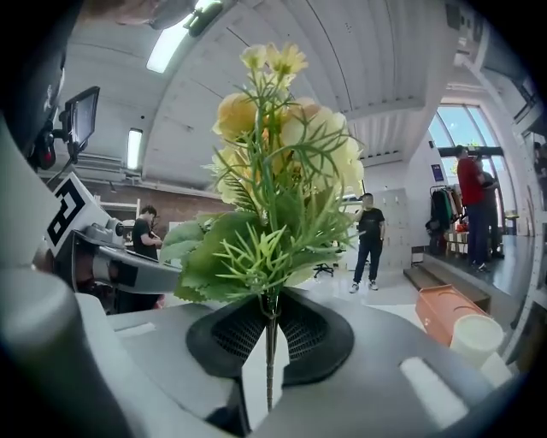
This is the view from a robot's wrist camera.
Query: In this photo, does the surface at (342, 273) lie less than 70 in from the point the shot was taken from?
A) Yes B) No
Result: B
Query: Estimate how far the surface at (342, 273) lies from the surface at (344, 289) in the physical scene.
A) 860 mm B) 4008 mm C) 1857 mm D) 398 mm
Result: A
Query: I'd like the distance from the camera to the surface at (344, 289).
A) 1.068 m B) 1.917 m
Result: B
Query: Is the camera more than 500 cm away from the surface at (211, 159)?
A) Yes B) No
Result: B
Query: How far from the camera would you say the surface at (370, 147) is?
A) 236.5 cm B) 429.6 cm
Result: A
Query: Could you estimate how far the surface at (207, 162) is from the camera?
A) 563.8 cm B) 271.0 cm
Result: B
